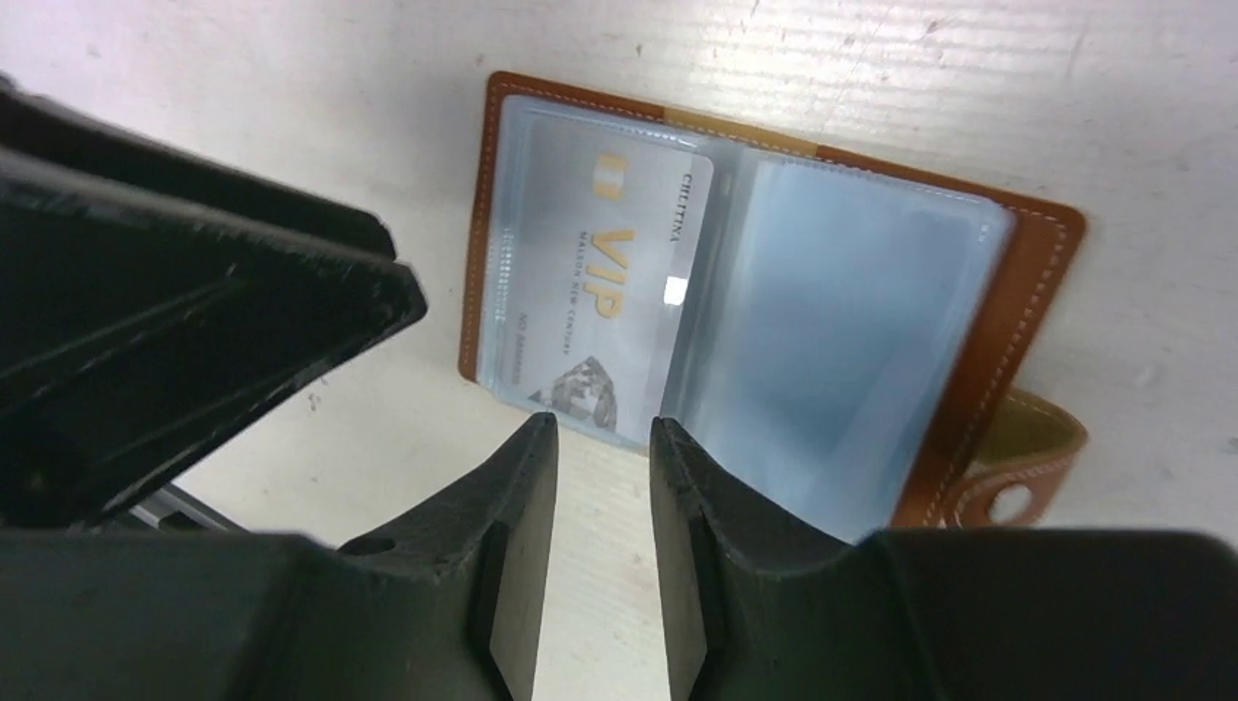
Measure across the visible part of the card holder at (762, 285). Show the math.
Physical size ≈ 16.4 cm
Edge pixels: (469, 250), (1008, 386)
Apparent size = sqrt((1008 - 469)^2 + (386 - 250)^2) = 556 px
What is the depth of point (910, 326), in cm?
15.0
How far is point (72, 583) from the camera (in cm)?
3.2
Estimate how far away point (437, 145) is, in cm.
21.3
